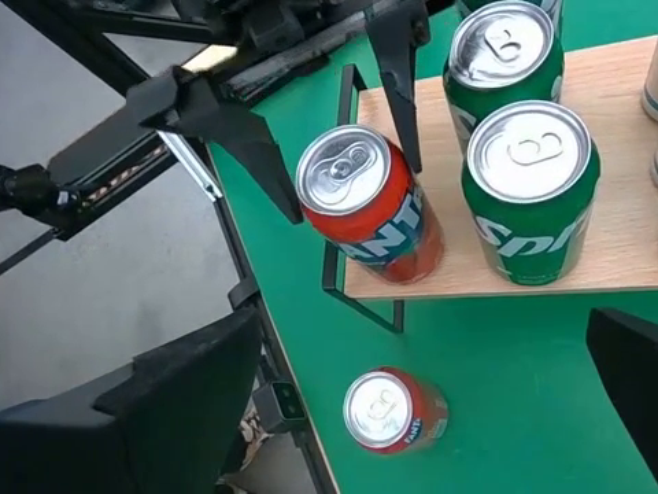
Aligning with the green Sprite can at (505,66). Lateral correction? Vertical correction, in inches?
=> 2.1 inches to the right, 2.5 inches up.
How far are the pincers' tips from the red can at (395,405), in inches?
=> 9.5 inches.
What's the approach distance from the fingertips to the green Sprite can at (505,66), in inches?
=> 5.7 inches.
